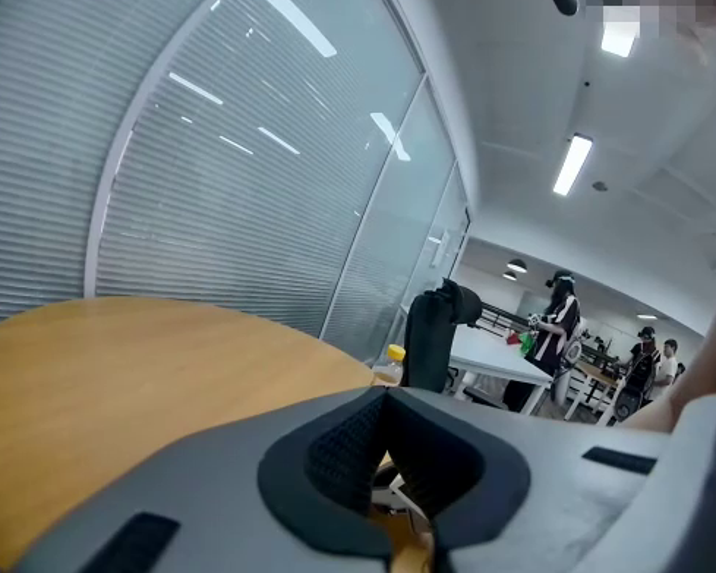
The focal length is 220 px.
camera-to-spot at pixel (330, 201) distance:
103 cm
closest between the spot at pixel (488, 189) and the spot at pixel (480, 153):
the spot at pixel (480, 153)
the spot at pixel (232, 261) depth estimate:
78 cm
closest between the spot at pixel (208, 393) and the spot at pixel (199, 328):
the spot at pixel (208, 393)
